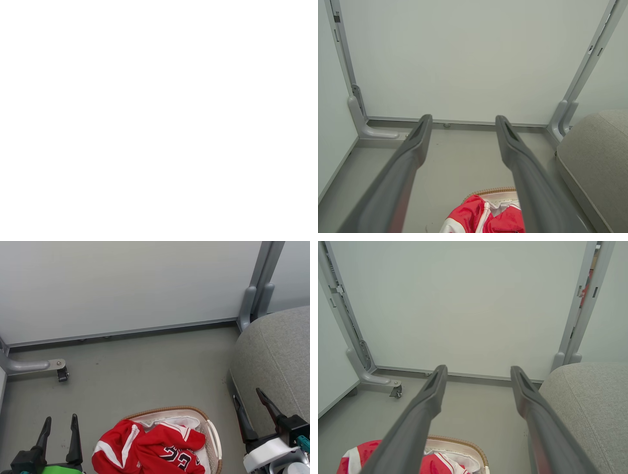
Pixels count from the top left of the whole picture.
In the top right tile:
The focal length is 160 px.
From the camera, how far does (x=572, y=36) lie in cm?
64.1

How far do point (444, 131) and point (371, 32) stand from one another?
53.2 centimetres

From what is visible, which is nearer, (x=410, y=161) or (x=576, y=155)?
(x=410, y=161)

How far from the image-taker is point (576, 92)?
804 mm

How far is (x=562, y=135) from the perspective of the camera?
87.6 cm

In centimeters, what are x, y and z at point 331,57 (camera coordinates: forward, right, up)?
(39.9, -40.2, 16.8)

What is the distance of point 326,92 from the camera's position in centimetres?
39.1

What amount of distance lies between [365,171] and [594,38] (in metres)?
1.058

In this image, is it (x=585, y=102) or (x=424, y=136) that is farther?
(x=585, y=102)

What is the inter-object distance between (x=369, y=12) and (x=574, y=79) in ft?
2.889

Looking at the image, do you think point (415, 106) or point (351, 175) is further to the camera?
point (415, 106)

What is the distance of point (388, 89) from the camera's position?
25.08 inches

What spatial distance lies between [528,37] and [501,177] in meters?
0.564

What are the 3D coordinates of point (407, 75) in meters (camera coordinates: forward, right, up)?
(0.619, -0.266, 0.167)

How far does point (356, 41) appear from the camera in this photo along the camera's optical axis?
0.512 metres

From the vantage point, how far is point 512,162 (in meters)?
0.081

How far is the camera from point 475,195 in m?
0.408
